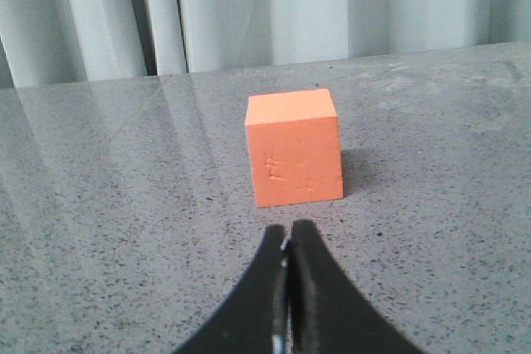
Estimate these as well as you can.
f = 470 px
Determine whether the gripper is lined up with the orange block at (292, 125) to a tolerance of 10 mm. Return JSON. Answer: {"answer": false}
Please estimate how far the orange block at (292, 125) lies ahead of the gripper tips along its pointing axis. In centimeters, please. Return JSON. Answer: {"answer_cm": 18.4}
